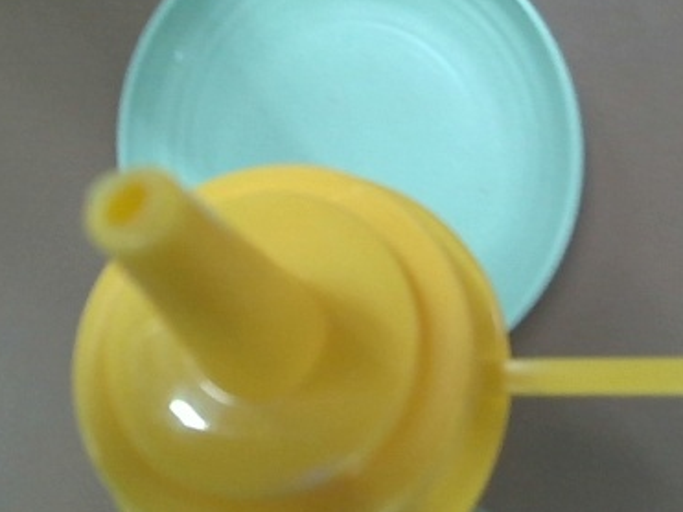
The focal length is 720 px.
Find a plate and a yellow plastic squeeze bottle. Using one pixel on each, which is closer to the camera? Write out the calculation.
Plate: at (339, 37), depth ≈ 31.1 cm
Yellow plastic squeeze bottle: at (295, 349), depth ≈ 8.5 cm
Depths: 8.5 < 31.1
Closer to the camera: yellow plastic squeeze bottle
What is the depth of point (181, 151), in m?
0.326
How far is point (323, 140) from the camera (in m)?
0.319
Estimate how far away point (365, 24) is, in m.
0.308
